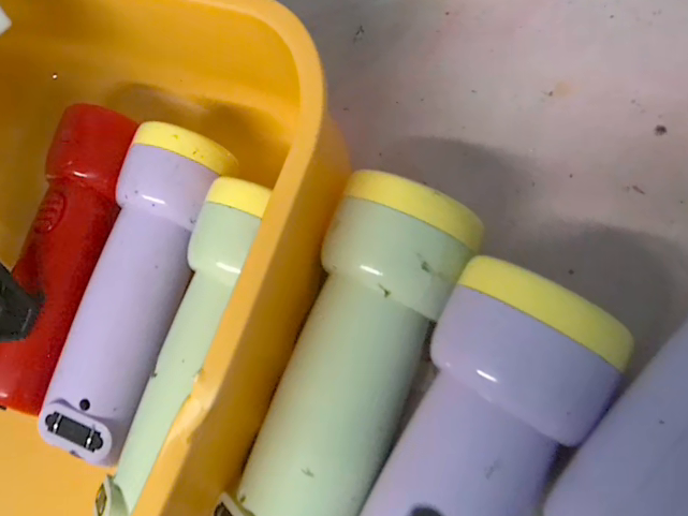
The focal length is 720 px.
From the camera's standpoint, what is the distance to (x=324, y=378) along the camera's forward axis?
23.5cm

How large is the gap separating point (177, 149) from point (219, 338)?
0.295 feet

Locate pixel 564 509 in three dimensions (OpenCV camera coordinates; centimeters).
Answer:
(5.0, 5.5, 21.3)

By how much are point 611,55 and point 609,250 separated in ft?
0.221

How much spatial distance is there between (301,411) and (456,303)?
0.056 metres

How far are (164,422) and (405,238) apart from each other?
97 mm

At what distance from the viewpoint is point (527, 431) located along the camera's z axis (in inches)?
8.54

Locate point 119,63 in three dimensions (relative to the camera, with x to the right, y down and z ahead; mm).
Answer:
(-110, -89, 338)

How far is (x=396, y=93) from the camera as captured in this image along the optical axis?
0.994 ft

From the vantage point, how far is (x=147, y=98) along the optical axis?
1.121 ft

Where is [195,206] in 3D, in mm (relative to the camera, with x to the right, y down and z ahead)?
(-57, -18, 272)

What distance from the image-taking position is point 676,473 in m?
0.203

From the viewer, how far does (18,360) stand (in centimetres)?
27.2

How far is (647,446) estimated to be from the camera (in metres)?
0.206

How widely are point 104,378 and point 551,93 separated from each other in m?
0.187

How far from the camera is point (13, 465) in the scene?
308 millimetres

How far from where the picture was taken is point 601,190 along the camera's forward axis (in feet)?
0.870
